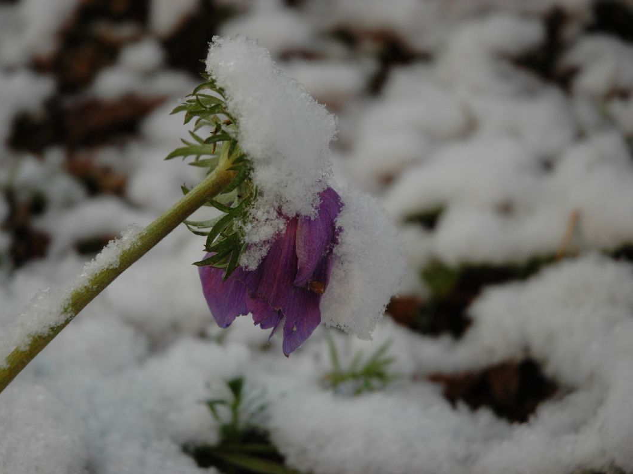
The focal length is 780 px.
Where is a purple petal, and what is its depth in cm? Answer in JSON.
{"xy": [284, 291], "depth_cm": 14.7}
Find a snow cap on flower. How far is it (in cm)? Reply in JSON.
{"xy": [282, 206], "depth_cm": 14.4}
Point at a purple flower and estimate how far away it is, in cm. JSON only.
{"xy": [282, 279], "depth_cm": 14.7}
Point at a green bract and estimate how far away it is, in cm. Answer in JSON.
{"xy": [208, 159], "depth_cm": 15.6}
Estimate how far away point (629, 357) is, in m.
0.200
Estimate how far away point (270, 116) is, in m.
0.138
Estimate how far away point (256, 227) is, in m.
0.143
